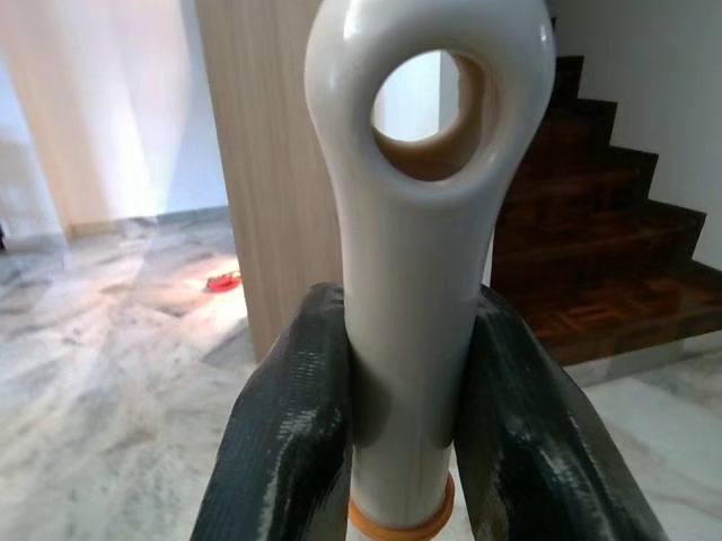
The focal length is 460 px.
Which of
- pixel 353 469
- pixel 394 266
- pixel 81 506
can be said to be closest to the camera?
pixel 394 266

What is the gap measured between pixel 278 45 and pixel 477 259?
125.9 centimetres

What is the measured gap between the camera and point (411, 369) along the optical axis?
0.07 metres

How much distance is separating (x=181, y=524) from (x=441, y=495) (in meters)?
1.09

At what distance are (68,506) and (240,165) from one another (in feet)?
2.95

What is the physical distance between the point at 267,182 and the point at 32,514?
94.4 centimetres

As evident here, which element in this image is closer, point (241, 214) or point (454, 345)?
point (454, 345)

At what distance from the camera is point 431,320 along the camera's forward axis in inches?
2.55

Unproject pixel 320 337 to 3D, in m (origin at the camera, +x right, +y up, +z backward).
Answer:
(-0.007, -0.010, -0.069)

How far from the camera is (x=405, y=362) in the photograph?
68 mm

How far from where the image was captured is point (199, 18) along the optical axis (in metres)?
1.11

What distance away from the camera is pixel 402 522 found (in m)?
0.09

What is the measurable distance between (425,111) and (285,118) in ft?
1.36

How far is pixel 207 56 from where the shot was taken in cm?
113.8

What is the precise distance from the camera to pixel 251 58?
1.16 meters

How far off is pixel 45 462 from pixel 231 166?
2.899 ft

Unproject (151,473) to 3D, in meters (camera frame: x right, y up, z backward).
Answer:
(-0.512, -0.493, -1.094)

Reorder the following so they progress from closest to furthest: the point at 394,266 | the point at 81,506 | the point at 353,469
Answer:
the point at 394,266 → the point at 353,469 → the point at 81,506

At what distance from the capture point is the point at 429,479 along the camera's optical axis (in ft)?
0.29

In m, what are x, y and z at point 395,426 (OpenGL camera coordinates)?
(0.005, -0.026, -0.075)

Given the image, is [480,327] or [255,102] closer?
[480,327]

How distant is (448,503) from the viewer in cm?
10.2

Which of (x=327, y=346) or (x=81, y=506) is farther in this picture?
(x=81, y=506)
